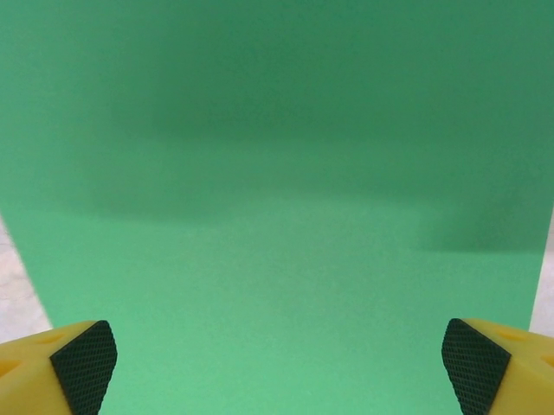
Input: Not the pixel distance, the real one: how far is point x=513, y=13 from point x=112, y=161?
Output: 4.9 inches
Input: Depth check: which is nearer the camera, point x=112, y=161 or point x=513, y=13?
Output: point x=513, y=13
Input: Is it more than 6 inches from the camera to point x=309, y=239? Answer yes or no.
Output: no
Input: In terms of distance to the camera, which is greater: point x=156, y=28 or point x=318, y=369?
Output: point x=318, y=369
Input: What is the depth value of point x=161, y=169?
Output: 4.5 inches
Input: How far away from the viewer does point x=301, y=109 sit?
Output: 4.0 inches
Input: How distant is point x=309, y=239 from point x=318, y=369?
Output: 2.4 inches
